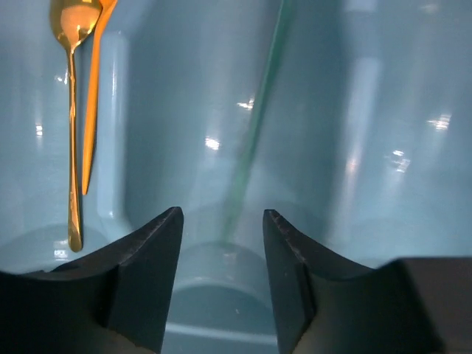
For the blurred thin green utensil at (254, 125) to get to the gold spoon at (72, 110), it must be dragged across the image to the left.
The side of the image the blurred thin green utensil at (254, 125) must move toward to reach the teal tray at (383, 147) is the right.
